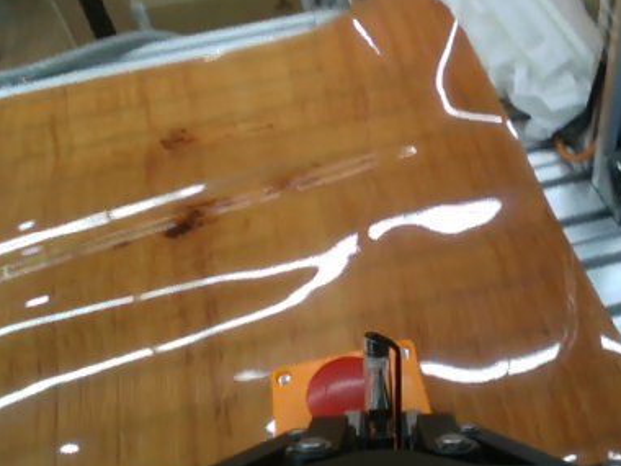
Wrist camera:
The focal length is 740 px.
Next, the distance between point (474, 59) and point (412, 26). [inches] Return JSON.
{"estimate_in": 3.0}
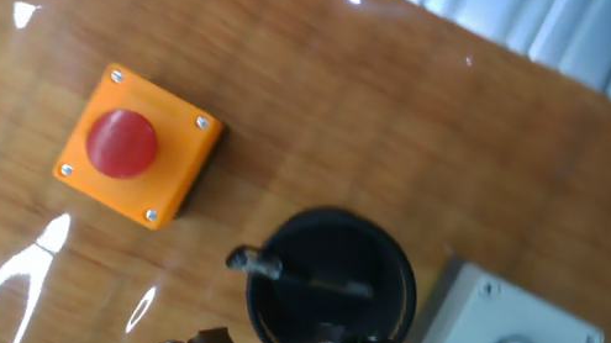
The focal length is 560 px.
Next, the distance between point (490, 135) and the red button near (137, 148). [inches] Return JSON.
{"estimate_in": 9.2}
